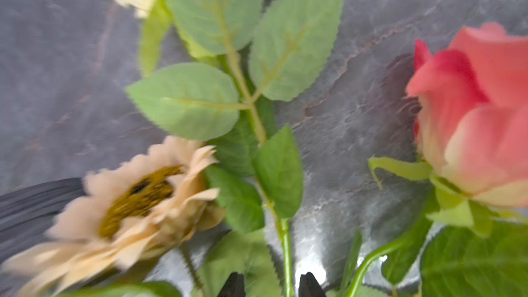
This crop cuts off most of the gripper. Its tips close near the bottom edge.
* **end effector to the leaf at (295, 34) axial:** 3 cm
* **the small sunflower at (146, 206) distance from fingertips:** 7 cm
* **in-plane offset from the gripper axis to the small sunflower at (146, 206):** 6 cm left; 3 cm up
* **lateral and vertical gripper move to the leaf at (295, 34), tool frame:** 1 cm right; 10 cm up
